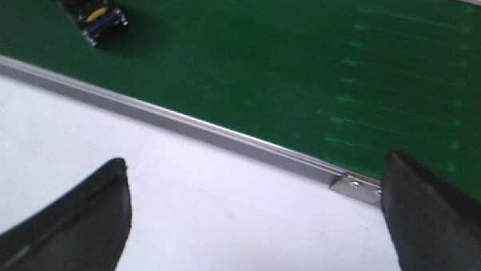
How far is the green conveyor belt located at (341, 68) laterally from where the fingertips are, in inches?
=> From here, 2.4in right.
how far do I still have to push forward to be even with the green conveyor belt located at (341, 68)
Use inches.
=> 6.4in or so.
